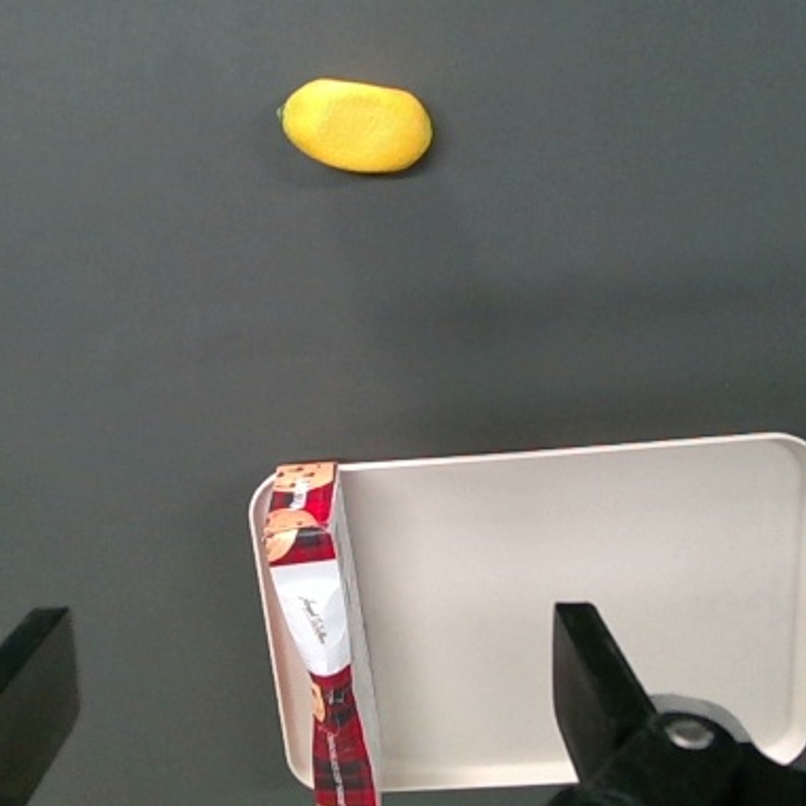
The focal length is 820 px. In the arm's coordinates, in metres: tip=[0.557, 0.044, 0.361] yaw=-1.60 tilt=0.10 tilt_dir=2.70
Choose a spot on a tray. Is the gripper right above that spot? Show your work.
Tray: pixel (585, 536)
Spot straight below the gripper: (368, 285)
Error right in the picture ≈ 0.144 m
Error up in the picture ≈ -0.173 m
Picture right, in the arm's axes = (cos(yaw), sin(yaw)) = (cos(-1.60), sin(-1.60)) = (-0.029, -1.000)
Picture up, in the arm's axes = (-sin(yaw), cos(yaw)) = (1.000, -0.029)
Move = error right * picture right + error up * picture up = 0.144 * (-0.029, -1.000) + (-0.173) * (1.000, -0.029) = (-0.177, -0.139) m
New position = tip + move = (0.557, 0.044) + (-0.177, -0.139) = (0.380, -0.095) m
Length of the move = sqrt((-0.177)^2 + (-0.139)^2) = 0.225 m
Lined up (within 0.02 m)? 0.225 >= 0.02, so no
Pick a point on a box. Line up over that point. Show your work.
Box: pixel (319, 653)
Spot straight below the gripper: (368, 285)
Error right in the picture ≈ -0.027 m
Error up in the picture ≈ -0.199 m
Picture right, in the arm's axes = (cos(yaw), sin(yaw)) = (cos(-1.60), sin(-1.60)) = (-0.029, -1.000)
Picture up, in the arm's axes = (-sin(yaw), cos(yaw)) = (1.000, -0.029)
Move = error right * picture right + error up * picture up = -0.027 * (-0.029, -1.000) + (-0.199) * (1.000, -0.029) = (-0.198, 0.033) m
New position = tip + move = (0.557, 0.044) + (-0.198, 0.033) = (0.359, 0.077) m
Length of the move = sqrt((-0.198)^2 + 0.033^2) = 0.201 m
Lined up before the move (within 0.02 m)? 0.201 >= 0.02, so no
